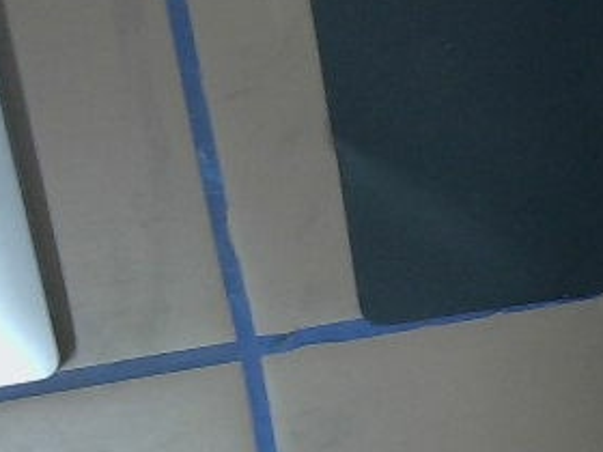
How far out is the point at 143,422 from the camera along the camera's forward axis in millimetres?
499

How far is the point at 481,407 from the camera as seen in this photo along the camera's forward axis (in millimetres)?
479

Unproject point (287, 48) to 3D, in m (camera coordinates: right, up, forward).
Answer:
(-0.006, 0.081, 0.474)

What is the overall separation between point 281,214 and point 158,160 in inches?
2.46

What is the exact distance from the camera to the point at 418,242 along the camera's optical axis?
0.474 m

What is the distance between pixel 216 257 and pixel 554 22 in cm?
19.2

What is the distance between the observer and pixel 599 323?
1.536 feet

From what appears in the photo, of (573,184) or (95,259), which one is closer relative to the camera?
(573,184)

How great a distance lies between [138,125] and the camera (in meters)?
0.486

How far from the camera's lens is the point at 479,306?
0.474 m

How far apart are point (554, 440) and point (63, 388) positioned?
0.242 metres

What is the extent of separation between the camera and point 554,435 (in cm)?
47.6

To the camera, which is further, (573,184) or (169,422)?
(169,422)

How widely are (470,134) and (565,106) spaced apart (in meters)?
0.045

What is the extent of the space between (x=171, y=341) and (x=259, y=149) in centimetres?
10.3

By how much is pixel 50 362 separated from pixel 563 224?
25.4 centimetres

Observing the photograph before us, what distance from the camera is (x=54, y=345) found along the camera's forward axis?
0.494m

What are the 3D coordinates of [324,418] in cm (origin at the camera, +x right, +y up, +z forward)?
(1.1, -9.5, 48.9)

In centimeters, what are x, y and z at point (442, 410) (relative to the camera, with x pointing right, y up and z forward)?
(6.9, -9.0, 48.1)

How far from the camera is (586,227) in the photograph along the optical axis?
0.464 meters
